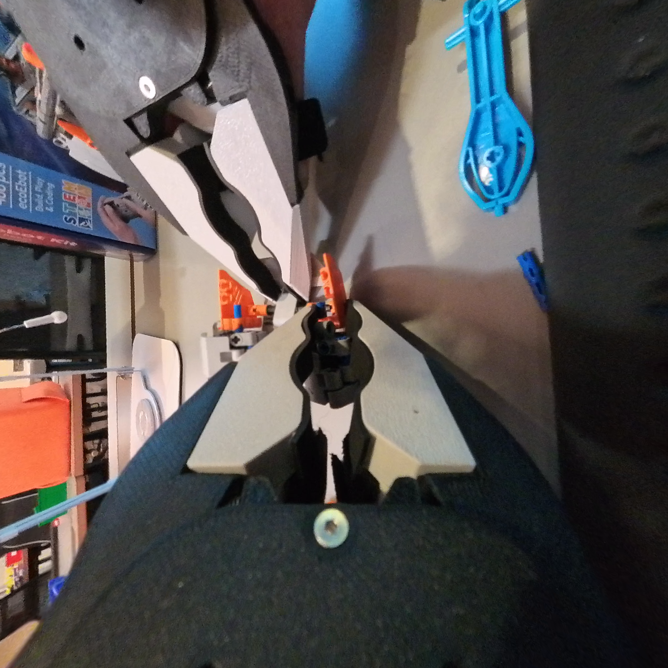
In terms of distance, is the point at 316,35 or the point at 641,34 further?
the point at 316,35

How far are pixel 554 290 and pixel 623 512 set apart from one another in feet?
0.23

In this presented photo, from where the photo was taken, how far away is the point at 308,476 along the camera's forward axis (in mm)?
175

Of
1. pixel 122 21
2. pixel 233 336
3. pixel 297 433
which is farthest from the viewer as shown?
pixel 233 336

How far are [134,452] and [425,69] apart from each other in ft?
1.76

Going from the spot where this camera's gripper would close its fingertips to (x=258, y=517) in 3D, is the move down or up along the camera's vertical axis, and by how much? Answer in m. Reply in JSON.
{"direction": "down", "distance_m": 0.049}

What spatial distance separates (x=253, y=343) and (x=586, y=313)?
15.1 centimetres

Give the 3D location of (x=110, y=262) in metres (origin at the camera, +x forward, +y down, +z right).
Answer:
(0.519, -0.133, -0.413)

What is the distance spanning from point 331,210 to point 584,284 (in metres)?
0.14

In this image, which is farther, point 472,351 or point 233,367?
point 472,351

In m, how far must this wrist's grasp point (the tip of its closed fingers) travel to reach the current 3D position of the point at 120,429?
0.53

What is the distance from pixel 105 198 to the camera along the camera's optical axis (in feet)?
1.07

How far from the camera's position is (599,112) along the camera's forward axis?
0.280ft

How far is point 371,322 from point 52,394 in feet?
5.88

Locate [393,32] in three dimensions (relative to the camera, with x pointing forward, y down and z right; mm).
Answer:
(149, -160, 32)

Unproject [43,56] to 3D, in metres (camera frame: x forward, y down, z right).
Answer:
(0.101, -0.100, -0.105)

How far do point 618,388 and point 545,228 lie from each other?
2.24 inches

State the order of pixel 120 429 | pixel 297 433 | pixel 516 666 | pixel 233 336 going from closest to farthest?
pixel 516 666
pixel 297 433
pixel 233 336
pixel 120 429

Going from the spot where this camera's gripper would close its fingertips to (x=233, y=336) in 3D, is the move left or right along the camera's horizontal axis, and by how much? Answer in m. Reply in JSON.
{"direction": "left", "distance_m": 0.060}

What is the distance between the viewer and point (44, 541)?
6.317 ft

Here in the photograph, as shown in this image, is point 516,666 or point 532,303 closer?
point 516,666

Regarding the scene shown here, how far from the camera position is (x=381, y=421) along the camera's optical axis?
0.07 m

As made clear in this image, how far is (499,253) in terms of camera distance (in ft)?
0.39

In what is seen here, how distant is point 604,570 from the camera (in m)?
0.09

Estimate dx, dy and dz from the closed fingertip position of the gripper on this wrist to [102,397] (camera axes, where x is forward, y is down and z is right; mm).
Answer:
(1570, 403, -1420)

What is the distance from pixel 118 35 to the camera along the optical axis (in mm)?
93

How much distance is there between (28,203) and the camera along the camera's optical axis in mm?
276
